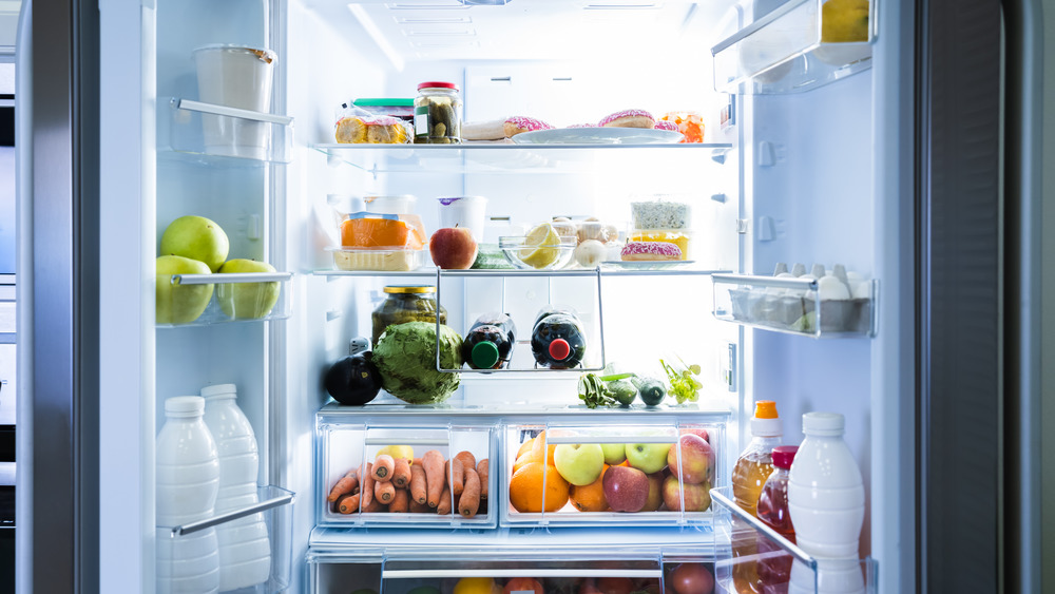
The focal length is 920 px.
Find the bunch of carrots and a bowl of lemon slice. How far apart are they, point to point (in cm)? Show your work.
Bunch of carrots: pixel (415, 485), depth ≈ 148.0 cm
Bowl of lemon slice: pixel (538, 249), depth ≈ 145.7 cm
Gap in the image plane ≈ 42.9 cm
Depth gap = 148.0 − 145.7 = 2.3 cm
Total distance = √(gap in the image plane² + depth gap²) = √(42.9² + 2.3²) = 43.0 cm
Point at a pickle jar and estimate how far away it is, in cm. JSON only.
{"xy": [406, 307], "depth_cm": 157.3}
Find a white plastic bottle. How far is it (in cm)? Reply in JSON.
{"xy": [826, 491], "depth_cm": 107.3}
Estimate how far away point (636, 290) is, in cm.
171.9
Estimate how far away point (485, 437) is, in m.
1.50
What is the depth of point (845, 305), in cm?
106.1
